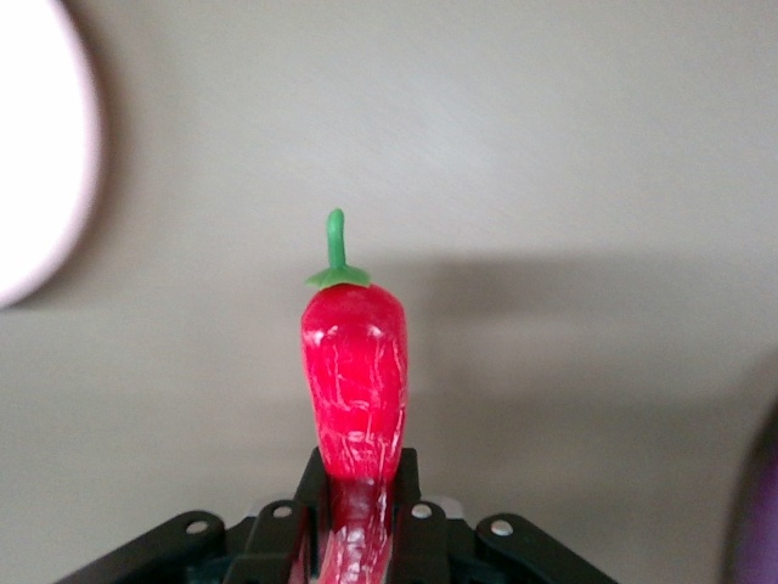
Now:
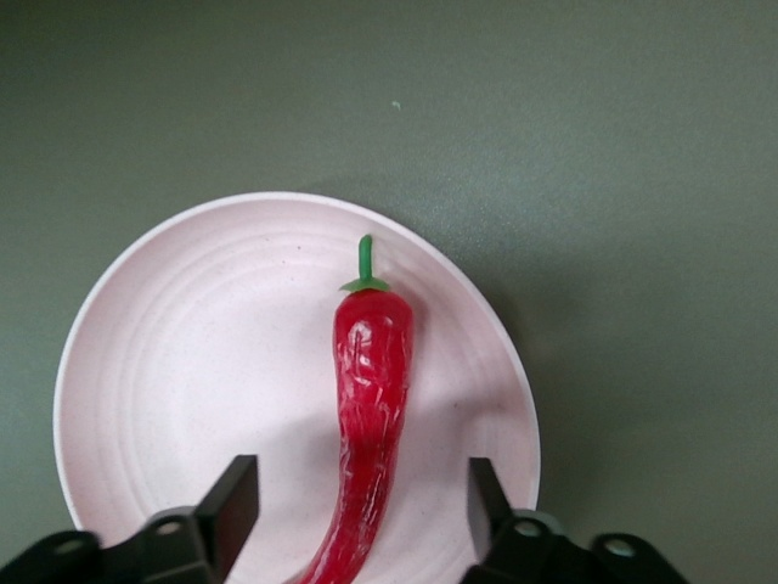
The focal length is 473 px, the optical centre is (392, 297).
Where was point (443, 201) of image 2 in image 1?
out of view
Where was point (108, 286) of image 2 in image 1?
out of view
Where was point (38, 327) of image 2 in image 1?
out of view
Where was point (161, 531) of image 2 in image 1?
on the gripper
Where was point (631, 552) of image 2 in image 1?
on the gripper
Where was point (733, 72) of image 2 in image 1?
out of view
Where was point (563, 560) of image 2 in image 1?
on the gripper
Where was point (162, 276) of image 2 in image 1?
out of view
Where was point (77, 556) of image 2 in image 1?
on the gripper
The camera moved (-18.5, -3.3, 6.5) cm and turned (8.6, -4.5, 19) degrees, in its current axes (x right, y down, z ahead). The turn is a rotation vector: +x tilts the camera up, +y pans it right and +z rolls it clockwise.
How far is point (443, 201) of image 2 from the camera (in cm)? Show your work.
Same point in image 1: out of view, so can't triangulate
Depth ~ 18.8 cm
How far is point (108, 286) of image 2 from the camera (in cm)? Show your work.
Same point in image 1: out of view, so can't triangulate
Depth ~ 19.1 cm
